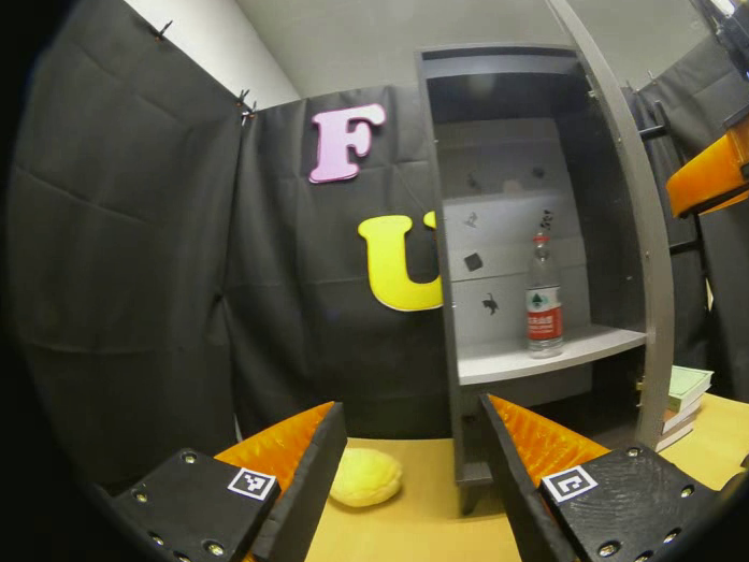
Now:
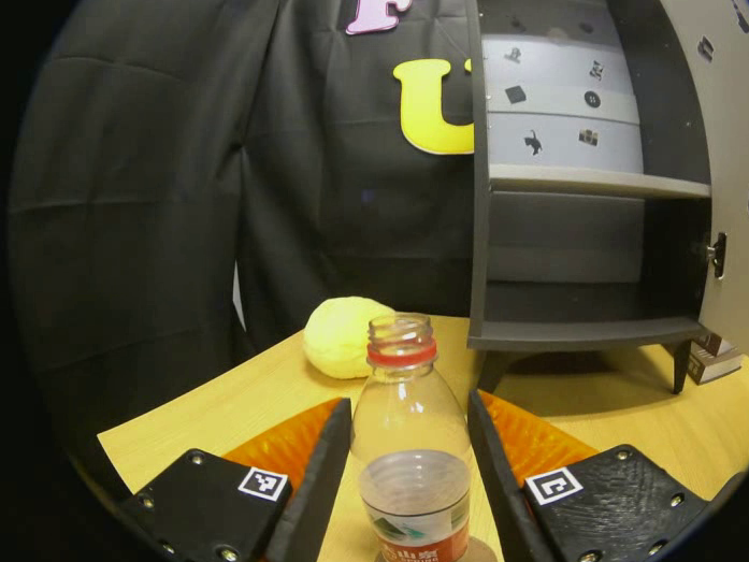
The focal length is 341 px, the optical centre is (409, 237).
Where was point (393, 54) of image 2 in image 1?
[356, 205]
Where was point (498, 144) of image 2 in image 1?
[461, 311]
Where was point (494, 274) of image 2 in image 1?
[468, 418]
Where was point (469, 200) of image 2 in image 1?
[439, 353]
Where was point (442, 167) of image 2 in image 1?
[410, 321]
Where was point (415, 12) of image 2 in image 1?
[374, 156]
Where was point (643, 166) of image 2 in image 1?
[589, 311]
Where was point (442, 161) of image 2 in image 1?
[410, 317]
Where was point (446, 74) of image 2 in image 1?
[408, 231]
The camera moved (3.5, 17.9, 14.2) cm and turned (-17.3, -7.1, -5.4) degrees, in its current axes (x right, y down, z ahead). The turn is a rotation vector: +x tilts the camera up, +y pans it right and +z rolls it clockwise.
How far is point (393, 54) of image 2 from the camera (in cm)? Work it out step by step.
Match in image 1: (356, 205)
Lens distortion: too large to triangulate
Estimated depth ≈ 88.0 cm
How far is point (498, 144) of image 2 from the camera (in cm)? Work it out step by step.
Match in image 1: (461, 311)
Lens distortion: too large to triangulate
Estimated depth ≈ 62.6 cm
